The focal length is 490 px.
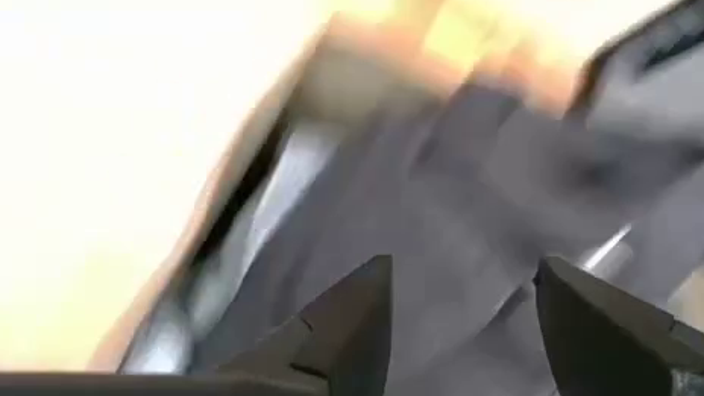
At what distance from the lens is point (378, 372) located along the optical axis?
0.284 ft

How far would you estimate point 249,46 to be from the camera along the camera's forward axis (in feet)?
1.352

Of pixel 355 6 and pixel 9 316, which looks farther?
pixel 355 6

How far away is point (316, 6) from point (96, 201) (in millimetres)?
236

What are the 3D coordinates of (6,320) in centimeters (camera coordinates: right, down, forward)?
(-21.9, 7.8, 33.7)

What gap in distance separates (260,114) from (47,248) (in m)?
0.173

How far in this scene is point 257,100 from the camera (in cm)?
40.8

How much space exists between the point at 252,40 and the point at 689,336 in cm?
40.2

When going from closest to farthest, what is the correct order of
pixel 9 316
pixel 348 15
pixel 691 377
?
1. pixel 691 377
2. pixel 9 316
3. pixel 348 15

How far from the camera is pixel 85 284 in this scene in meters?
0.353

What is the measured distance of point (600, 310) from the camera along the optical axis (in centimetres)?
7.0

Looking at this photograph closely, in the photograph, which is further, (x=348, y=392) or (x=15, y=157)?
(x=15, y=157)

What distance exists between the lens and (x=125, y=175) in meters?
0.370

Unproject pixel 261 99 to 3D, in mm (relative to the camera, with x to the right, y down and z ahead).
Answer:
(-72, -80, 409)

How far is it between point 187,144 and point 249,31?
109mm

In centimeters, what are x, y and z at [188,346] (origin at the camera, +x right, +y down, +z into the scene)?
(-11.5, 10.6, 36.4)

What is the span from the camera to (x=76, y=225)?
357mm

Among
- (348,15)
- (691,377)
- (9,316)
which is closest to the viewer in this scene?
(691,377)

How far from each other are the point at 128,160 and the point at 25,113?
0.230 feet

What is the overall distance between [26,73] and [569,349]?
0.398 metres

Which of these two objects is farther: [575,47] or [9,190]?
[575,47]

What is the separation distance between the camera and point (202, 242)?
1.249ft

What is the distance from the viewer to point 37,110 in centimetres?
35.9
